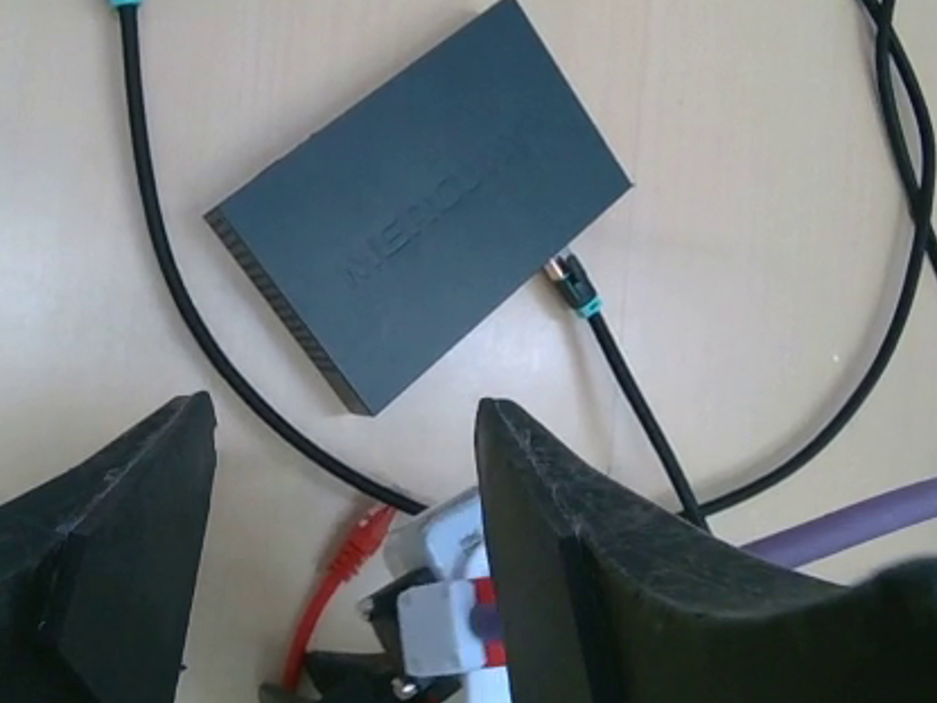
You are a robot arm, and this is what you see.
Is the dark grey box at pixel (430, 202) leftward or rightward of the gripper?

Right, I think.

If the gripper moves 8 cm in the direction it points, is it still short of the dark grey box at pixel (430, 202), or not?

Yes.

